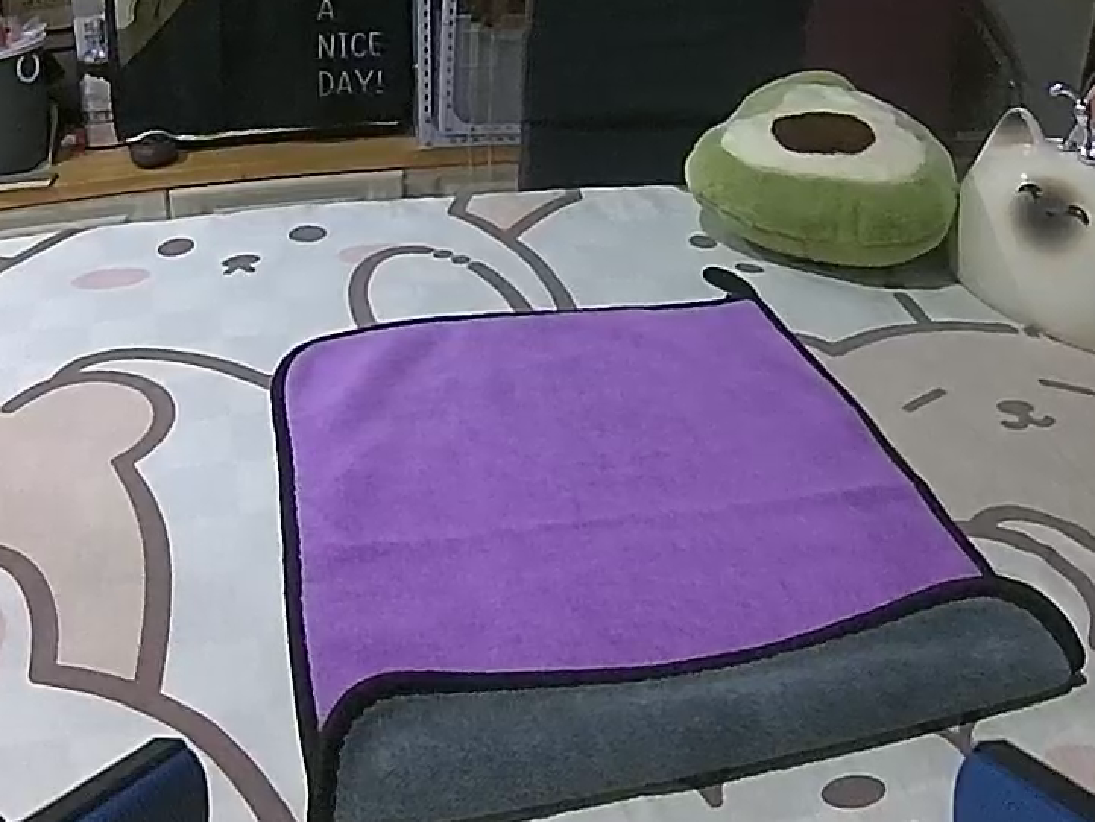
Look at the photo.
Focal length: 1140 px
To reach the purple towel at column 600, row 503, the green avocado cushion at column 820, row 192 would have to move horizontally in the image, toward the left.
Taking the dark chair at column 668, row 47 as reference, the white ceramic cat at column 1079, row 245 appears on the right side in the photo.
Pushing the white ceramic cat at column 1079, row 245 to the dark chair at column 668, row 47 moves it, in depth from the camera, farther
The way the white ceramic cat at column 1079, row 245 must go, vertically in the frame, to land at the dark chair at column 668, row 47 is up.
